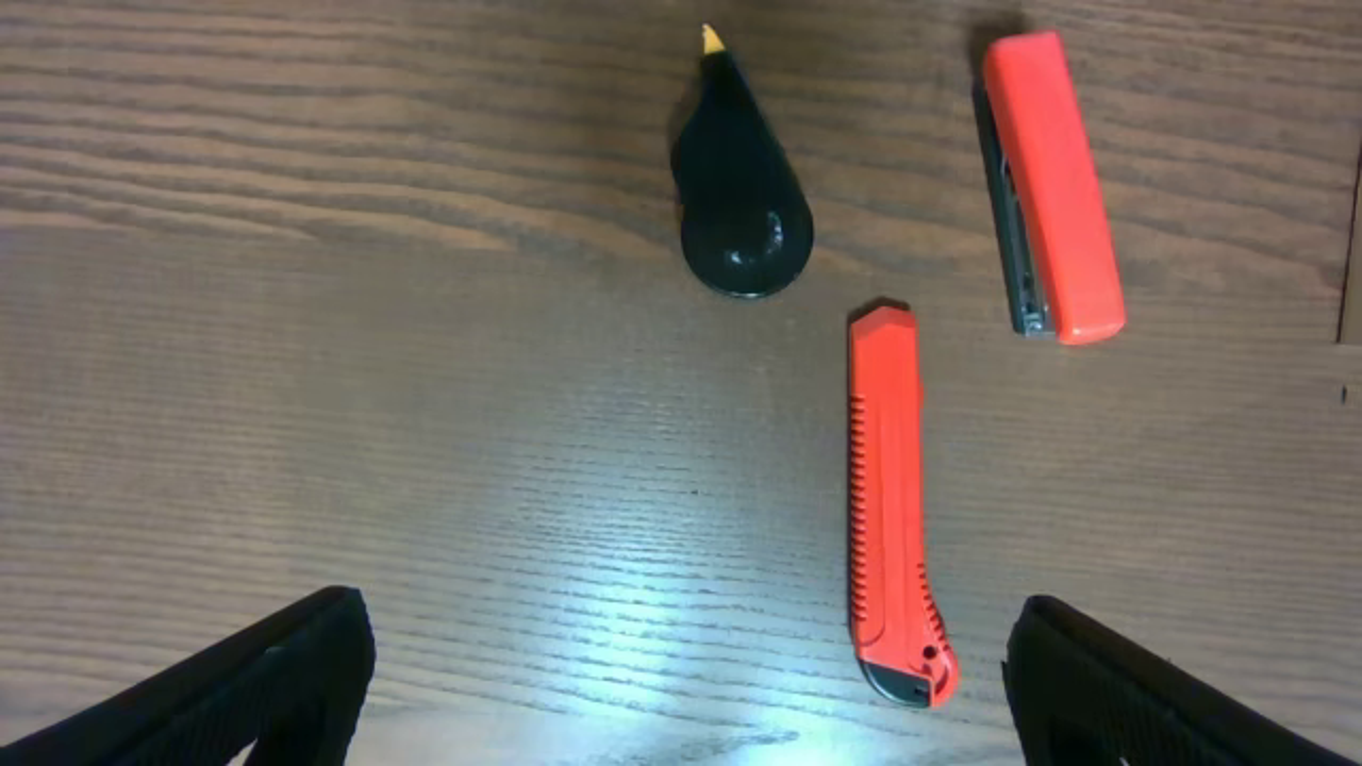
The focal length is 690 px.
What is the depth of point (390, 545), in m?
0.271
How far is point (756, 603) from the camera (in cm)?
26.9
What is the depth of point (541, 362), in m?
0.264
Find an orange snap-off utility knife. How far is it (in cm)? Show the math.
Pixel: (905, 652)
Edge pixels: (864, 315), (912, 704)
Size in the image = √((912 − 864)² + (704 − 315)²) = 392 px
True size ≈ 14.5 cm
Depth = focal length × true size ÷ size in the image = 690 × 14.5 ÷ 392 = 25.5 cm
